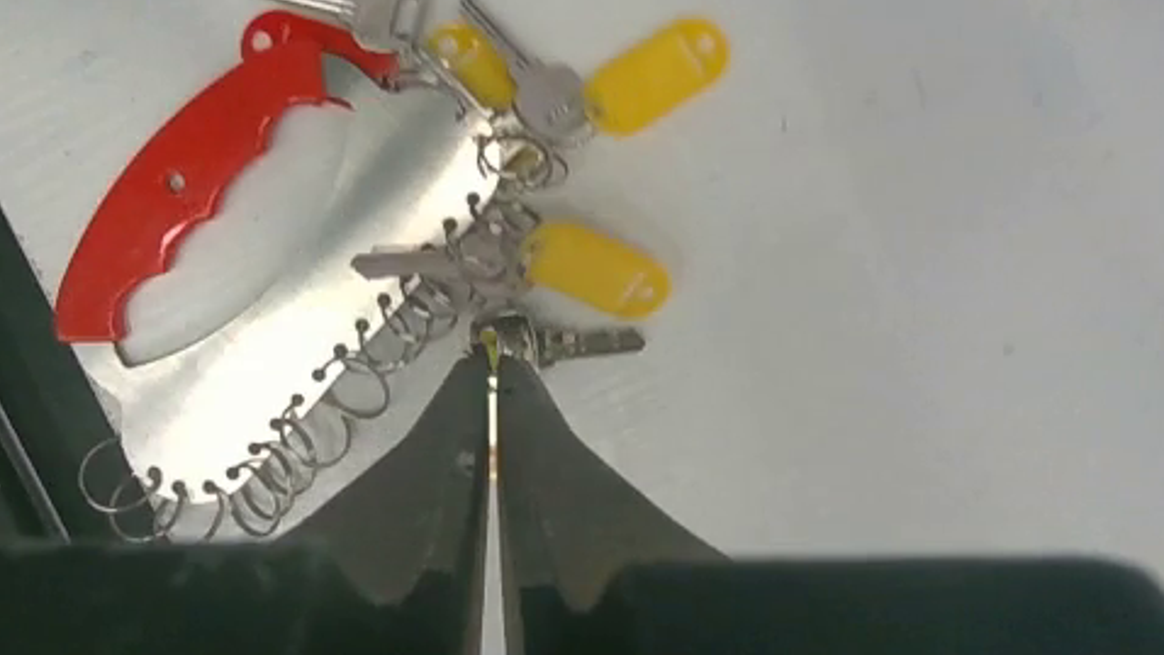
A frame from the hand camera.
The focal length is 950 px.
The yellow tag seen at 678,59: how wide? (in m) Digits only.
0.022
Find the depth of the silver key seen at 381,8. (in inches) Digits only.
11.1
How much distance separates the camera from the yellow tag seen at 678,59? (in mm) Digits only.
284
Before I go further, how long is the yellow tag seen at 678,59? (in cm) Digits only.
4.7
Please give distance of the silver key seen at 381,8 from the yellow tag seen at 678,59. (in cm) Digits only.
9.0
